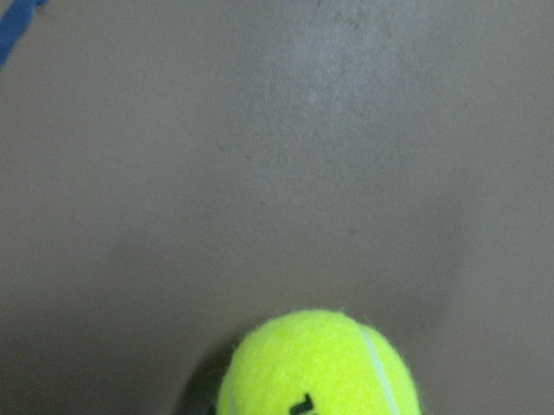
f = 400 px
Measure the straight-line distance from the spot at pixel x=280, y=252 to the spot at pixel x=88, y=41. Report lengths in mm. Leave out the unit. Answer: 115
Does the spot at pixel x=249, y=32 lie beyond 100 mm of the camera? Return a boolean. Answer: true
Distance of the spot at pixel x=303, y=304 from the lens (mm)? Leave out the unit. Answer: 172
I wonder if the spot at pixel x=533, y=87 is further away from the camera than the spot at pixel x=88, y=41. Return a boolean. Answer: true
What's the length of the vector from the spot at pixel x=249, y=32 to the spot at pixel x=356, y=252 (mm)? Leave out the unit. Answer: 105
